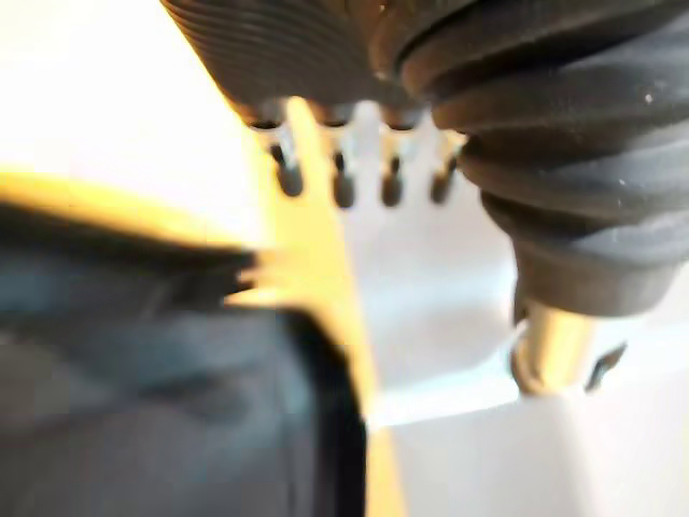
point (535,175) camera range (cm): 8
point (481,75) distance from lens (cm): 6
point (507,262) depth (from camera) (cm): 65
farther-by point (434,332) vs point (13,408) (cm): 55
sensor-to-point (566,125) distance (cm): 7
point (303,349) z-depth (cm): 25
